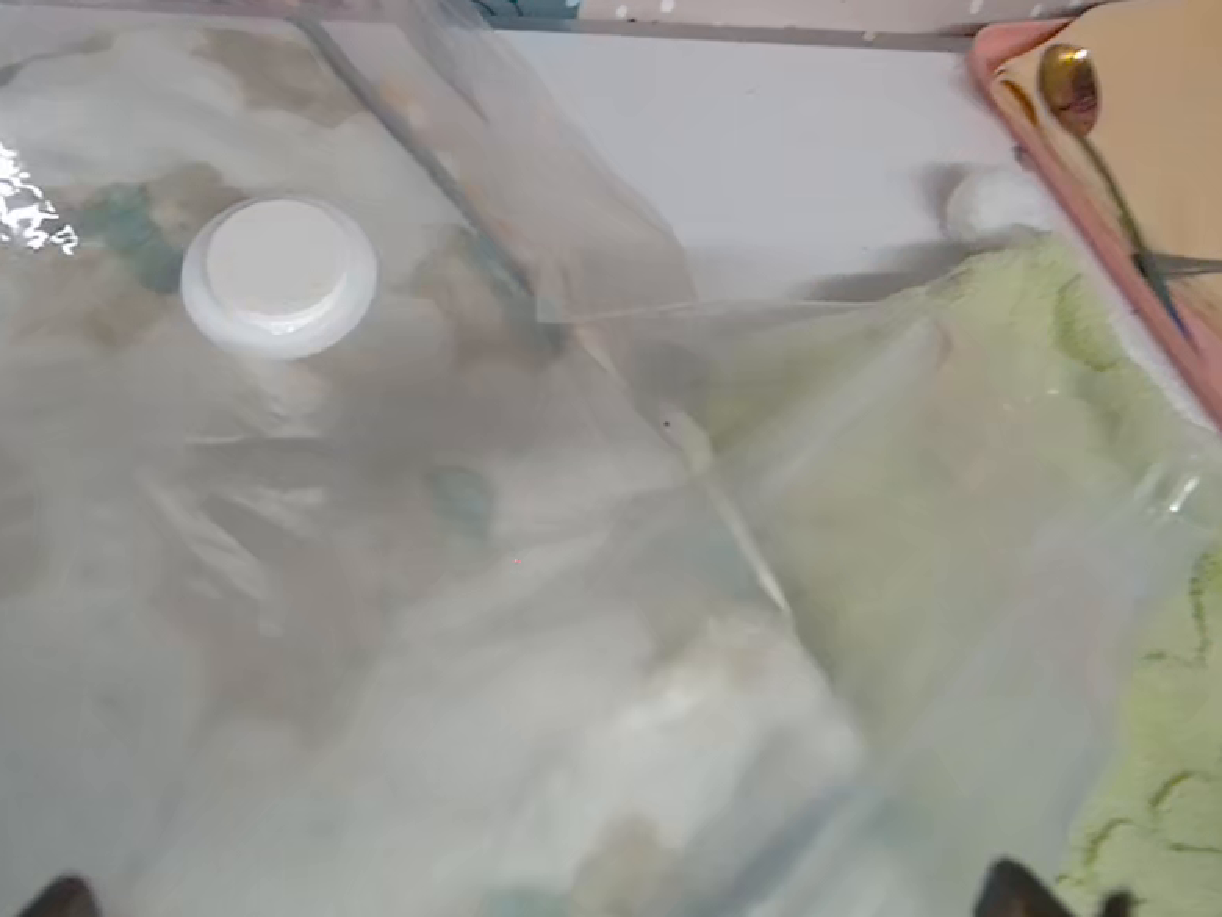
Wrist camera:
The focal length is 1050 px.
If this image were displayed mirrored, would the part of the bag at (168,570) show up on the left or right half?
right
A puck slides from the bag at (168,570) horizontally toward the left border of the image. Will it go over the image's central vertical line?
no
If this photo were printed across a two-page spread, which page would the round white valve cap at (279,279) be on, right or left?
left
